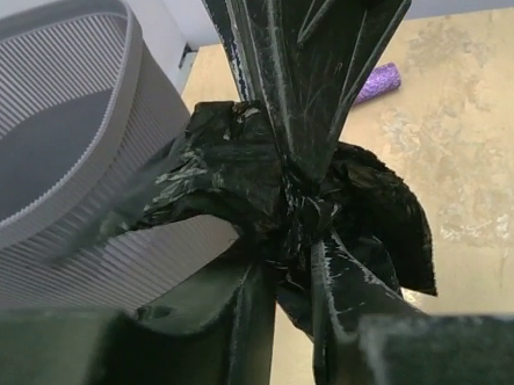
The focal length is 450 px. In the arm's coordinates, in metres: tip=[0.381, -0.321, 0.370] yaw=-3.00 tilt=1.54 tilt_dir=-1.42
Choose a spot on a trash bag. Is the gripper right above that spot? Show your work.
Trash bag: pixel (222, 169)
Spot straight below the gripper: (293, 224)
Gap right in the image ≈ 0.002 m
Gap up in the image ≈ -0.017 m, ignoring height (the point only appears above the landing spot because of the viewpoint)
Image right, in the arm's axes = (cos(yaw), sin(yaw)) = (cos(-3.00), sin(-3.00)) = (-0.990, -0.141)
Image up, in the arm's axes = (-sin(yaw), cos(yaw)) = (0.141, -0.990)
Move = gap right × image right + gap up × image up = 0.002 × (-0.990, -0.141) + (-0.017) × (0.141, -0.990) = (-0.004, 0.017) m
Target = tip + move = (0.381, -0.321) + (-0.004, 0.017) = (0.377, -0.304) m
Length of the move = √((-0.004)² + 0.017²) = 0.017 m
Lined up (within 0.02 m)? 0.017 < 0.02, so yes
